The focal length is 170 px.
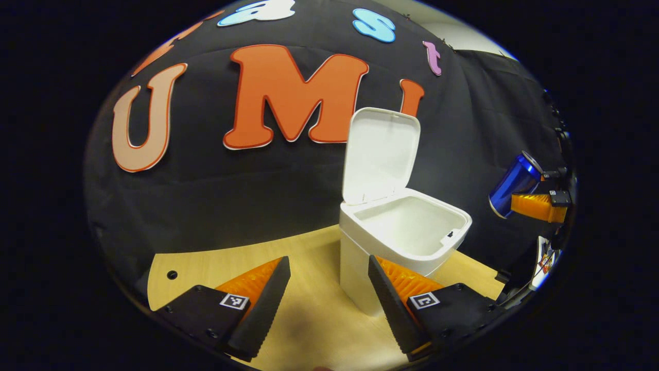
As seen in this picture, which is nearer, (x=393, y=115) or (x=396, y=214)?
(x=393, y=115)

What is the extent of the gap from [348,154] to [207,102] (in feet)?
1.141

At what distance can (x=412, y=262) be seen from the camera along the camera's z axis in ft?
0.494

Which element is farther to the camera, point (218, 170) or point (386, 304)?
point (218, 170)

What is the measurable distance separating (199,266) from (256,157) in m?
0.449

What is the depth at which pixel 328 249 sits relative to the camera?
52.5 centimetres

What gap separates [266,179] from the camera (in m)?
0.419

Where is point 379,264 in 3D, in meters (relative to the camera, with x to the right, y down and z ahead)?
(0.046, 0.079, 0.128)

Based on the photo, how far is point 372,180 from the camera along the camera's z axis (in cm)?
31.3

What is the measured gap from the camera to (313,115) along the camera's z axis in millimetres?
385

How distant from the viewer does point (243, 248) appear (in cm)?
47.7

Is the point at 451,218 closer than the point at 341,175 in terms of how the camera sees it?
Yes

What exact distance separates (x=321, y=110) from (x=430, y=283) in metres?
0.435

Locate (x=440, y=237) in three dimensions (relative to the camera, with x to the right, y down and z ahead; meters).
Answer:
(0.250, 0.127, 0.290)

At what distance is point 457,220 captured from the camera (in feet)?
0.816

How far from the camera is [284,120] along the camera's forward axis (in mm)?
360

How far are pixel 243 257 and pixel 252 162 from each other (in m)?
0.347
